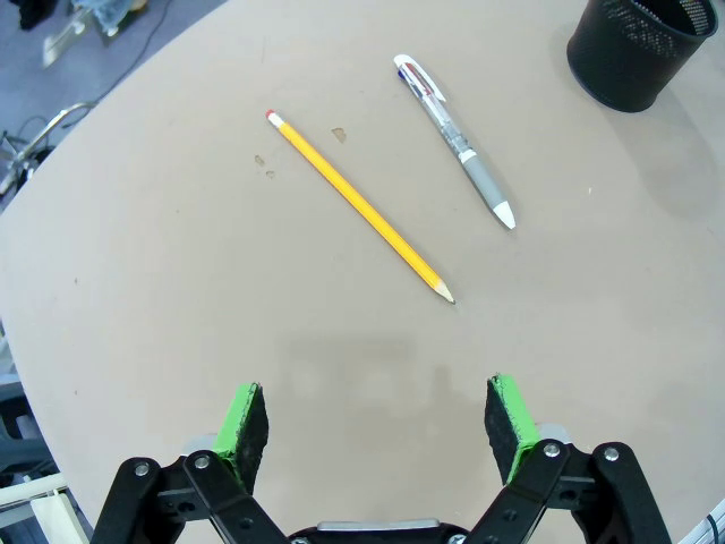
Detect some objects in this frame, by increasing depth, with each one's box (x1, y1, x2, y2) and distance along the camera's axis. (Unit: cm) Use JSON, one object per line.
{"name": "black mesh pen holder", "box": [566, 0, 717, 112], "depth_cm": 18.7}
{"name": "grey and white pen", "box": [394, 54, 515, 229], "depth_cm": 25.6}

